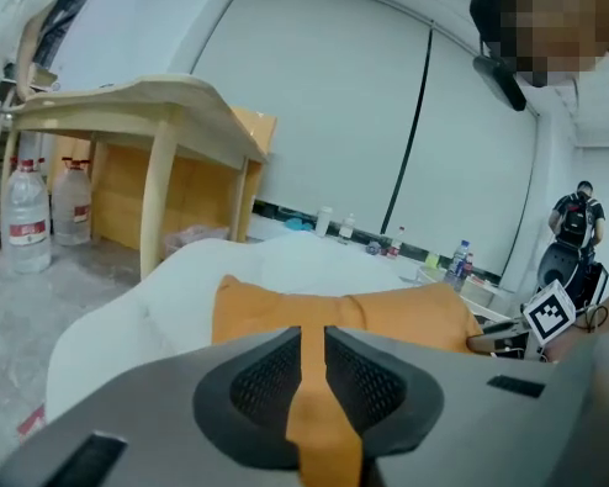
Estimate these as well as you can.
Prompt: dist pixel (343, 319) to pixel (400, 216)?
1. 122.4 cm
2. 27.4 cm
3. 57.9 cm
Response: 1

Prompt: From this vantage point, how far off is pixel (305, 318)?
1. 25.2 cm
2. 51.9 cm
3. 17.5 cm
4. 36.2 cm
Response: 1

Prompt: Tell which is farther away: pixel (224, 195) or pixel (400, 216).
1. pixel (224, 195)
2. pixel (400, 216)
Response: 2

